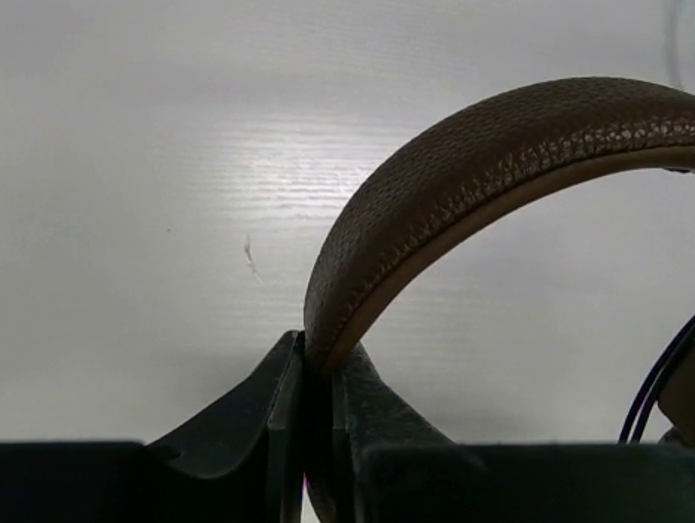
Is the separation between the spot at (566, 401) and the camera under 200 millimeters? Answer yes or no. no
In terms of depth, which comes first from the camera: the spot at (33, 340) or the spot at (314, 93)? the spot at (33, 340)
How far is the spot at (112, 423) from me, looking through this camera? 249 millimeters
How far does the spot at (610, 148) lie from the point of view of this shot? 100 millimeters
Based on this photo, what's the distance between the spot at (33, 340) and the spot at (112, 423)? 49 millimeters
